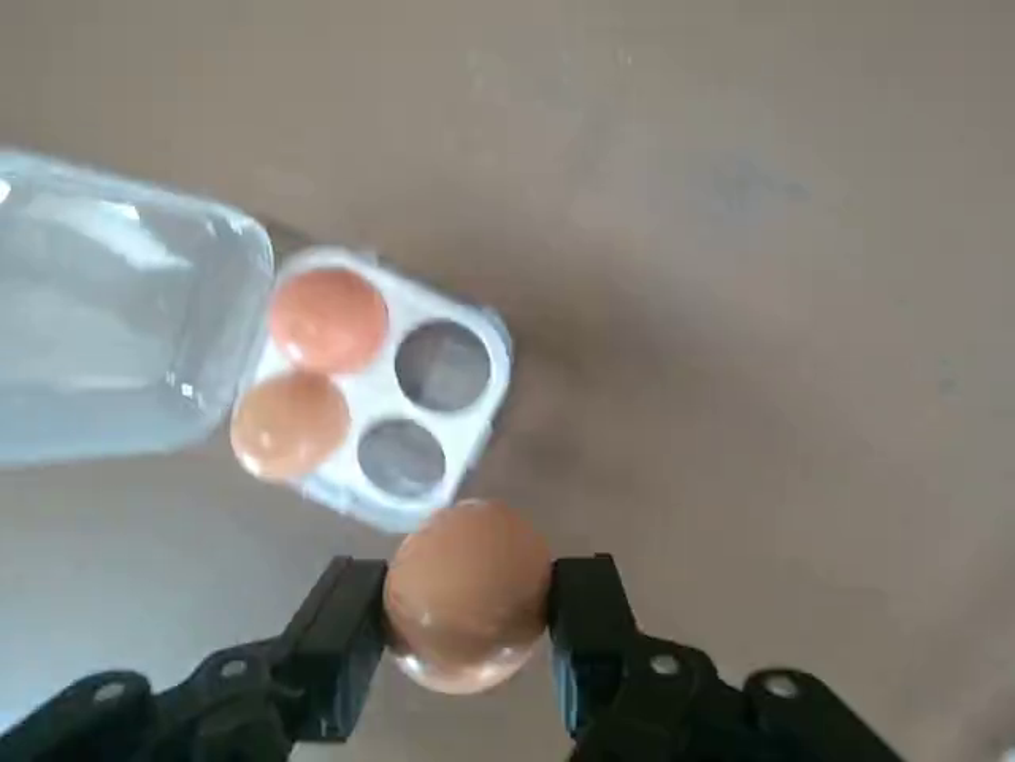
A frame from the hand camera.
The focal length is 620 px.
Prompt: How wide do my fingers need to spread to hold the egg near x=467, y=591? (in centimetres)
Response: 3.3

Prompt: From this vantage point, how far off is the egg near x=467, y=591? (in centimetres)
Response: 11.8

